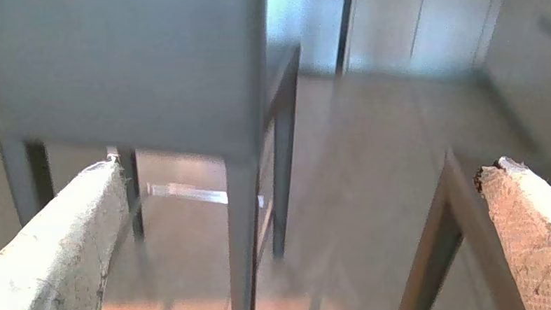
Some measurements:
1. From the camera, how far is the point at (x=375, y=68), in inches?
91.2 in
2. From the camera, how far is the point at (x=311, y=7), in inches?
83.5 in
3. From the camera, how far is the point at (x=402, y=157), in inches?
63.7 in
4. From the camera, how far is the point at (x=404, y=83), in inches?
86.6 in
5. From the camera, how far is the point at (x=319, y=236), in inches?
48.3 in
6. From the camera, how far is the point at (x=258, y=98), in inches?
20.2 in
